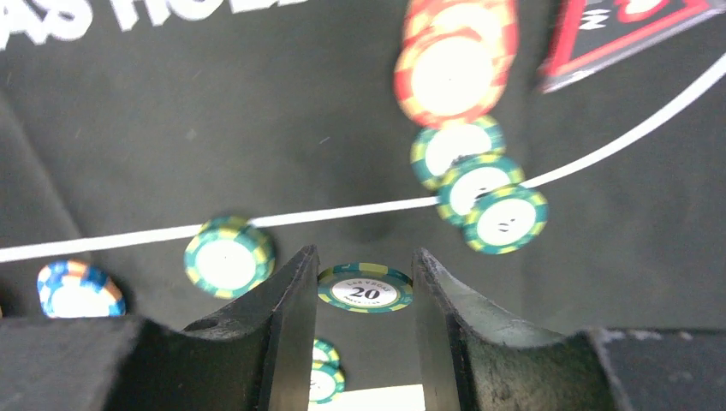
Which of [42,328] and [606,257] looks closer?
[42,328]

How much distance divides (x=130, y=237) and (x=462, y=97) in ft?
0.57

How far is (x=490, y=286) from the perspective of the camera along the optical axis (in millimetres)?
207

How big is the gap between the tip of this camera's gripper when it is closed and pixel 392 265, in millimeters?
54

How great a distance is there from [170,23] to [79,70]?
4.6 centimetres

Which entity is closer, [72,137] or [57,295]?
[72,137]

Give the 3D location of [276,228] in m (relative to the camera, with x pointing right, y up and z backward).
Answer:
(-0.048, -0.009, -0.189)

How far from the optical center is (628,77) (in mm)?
159

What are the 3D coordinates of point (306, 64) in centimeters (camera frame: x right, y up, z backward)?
(-2.7, 6.1, -15.4)

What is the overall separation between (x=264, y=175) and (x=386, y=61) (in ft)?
0.25

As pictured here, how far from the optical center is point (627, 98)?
16.2 cm

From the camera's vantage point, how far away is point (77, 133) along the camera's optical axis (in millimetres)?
165

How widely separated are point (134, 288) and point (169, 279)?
0.070ft

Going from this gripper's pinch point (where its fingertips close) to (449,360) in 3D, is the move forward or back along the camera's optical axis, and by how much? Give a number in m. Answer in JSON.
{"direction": "back", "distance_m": 0.081}

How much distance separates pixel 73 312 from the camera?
0.20m

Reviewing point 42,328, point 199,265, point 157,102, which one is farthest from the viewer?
point 199,265

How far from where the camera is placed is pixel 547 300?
213 millimetres

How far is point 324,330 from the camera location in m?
0.22

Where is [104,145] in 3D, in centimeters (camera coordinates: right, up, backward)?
(-12.1, 2.9, -16.8)

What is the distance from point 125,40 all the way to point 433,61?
124 millimetres

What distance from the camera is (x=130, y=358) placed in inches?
1.26

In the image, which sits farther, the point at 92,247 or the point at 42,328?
the point at 92,247

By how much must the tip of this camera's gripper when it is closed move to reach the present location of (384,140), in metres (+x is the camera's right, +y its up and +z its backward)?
(0.009, 0.058, -0.021)

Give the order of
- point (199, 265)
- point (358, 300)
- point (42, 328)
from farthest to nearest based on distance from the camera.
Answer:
point (199, 265) > point (358, 300) > point (42, 328)

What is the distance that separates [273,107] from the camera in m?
0.16

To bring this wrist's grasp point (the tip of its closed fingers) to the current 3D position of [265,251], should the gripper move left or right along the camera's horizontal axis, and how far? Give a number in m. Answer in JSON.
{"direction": "left", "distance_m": 0.050}

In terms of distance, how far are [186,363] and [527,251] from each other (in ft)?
0.62
